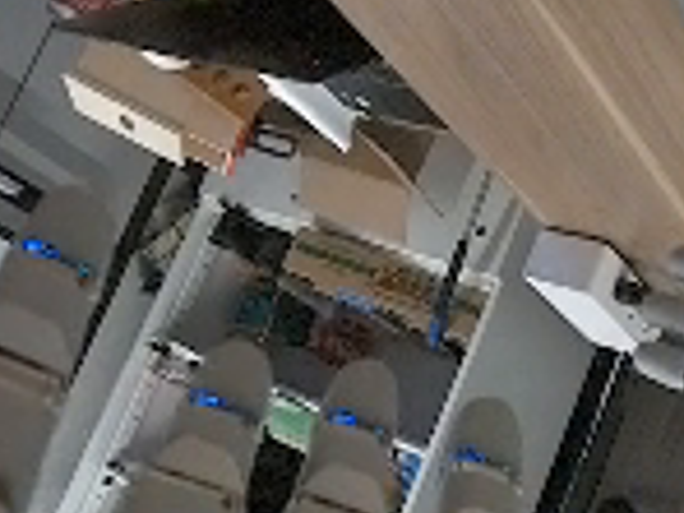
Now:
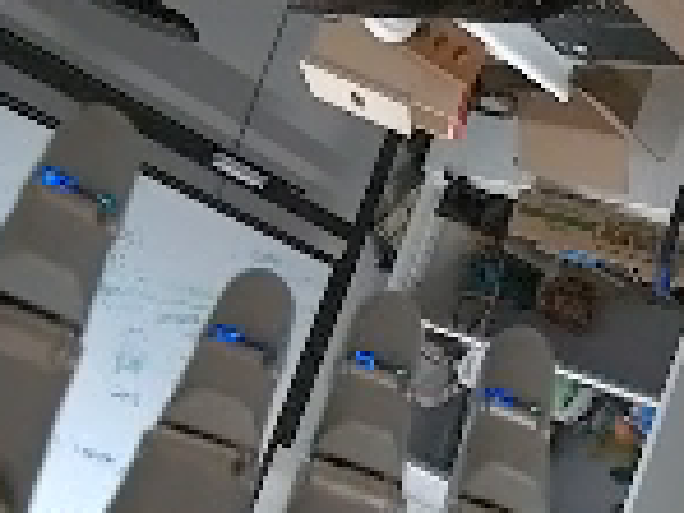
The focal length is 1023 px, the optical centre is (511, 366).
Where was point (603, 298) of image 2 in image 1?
[376, 342]
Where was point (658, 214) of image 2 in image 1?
[436, 266]
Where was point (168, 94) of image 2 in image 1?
out of view
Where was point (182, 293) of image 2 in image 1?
out of view
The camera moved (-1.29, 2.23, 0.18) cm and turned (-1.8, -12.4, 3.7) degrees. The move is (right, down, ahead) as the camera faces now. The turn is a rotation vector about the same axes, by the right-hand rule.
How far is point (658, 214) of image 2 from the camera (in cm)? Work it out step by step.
Match in image 1: (436, 266)
Lens distortion: small, but non-square pixels can throw off triangulation
Depth by eye ≈ 204.7 cm
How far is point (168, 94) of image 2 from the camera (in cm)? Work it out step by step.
Match in image 1: out of view, so can't triangulate
Depth by eye ≈ 201.5 cm
